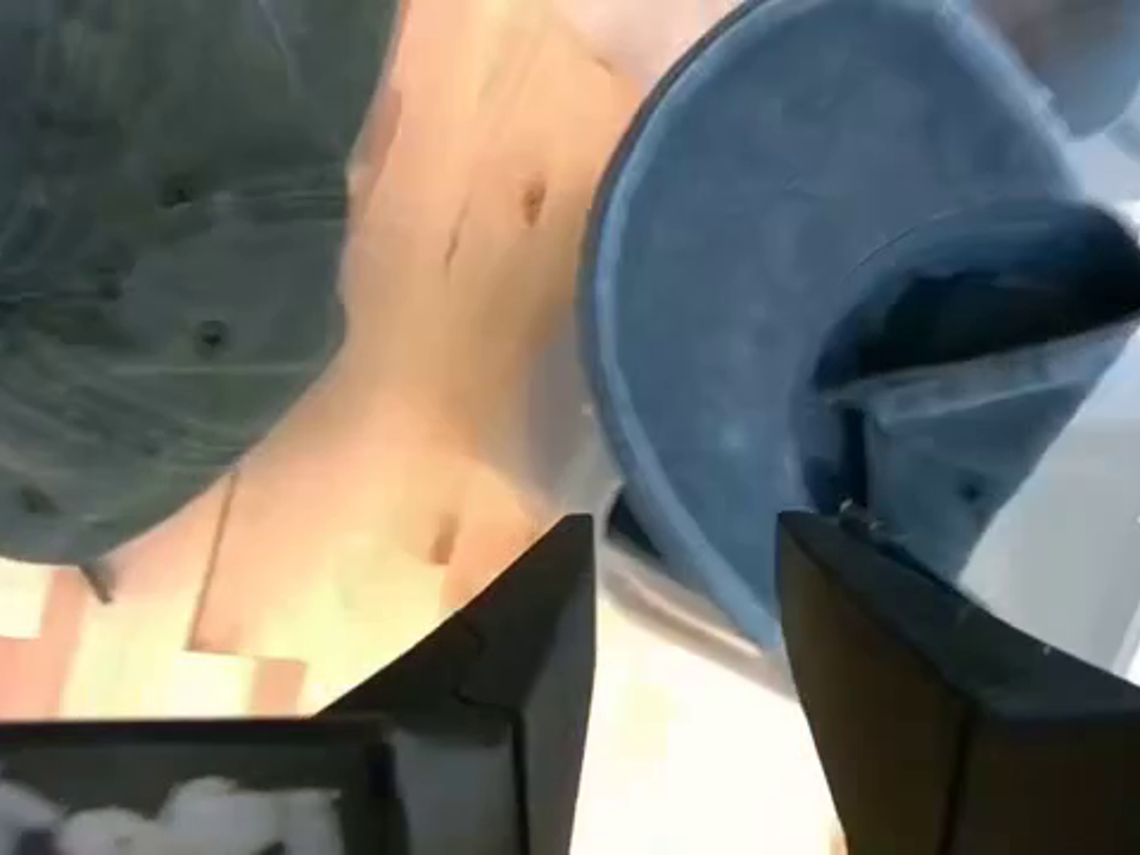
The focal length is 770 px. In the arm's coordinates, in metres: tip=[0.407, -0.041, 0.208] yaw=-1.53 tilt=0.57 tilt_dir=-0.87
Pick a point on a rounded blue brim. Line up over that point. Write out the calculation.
Rounded blue brim: at (822, 262)
Going straight down, the gripper lands at: (405, 463)
Offset right in the picture ~ 0.070 m
Offset up in the picture ~ 0.058 m
Picture right, in the arm's axes = (cos(yaw), sin(yaw)) = (cos(-1.53), sin(-1.53)) = (0.041, -0.999)
Picture up, in the arm's axes = (-sin(yaw), cos(yaw)) = (0.999, 0.041)
Move = offset right * picture right + offset up * picture up = 0.070 * (0.041, -0.999) + 0.058 * (0.999, 0.041) = (0.061, -0.068) m
Goal = tip + move = (0.407, -0.041) + (0.061, -0.068) = (0.468, -0.109) m
Length of the move = sqrt(0.061**2 + (-0.068)**2) = 0.091 m
Lined up before moving (within 0.02 m)? 0.091 >= 0.02, so no
